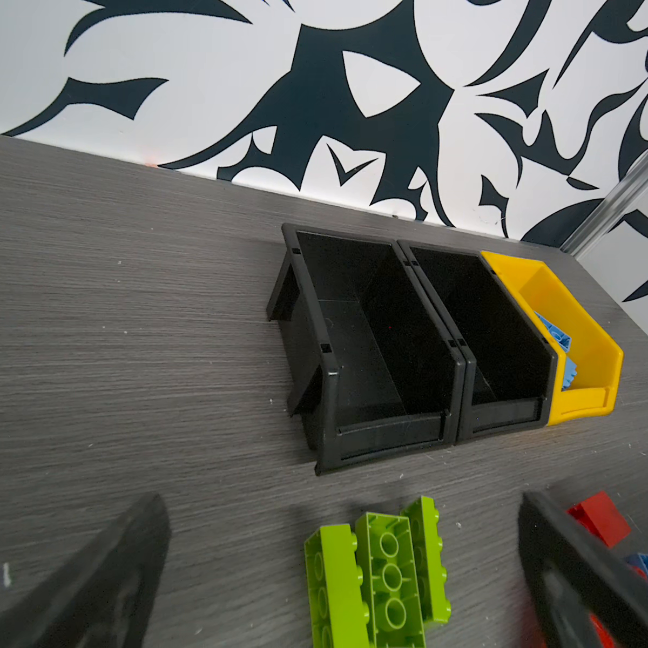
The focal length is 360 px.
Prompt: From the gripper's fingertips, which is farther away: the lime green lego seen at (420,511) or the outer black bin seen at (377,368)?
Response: outer black bin

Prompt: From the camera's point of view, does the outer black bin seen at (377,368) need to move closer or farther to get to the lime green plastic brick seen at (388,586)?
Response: closer

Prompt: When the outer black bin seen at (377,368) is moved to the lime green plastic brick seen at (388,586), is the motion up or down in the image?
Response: down

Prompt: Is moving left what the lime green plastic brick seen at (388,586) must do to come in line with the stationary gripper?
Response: Yes.

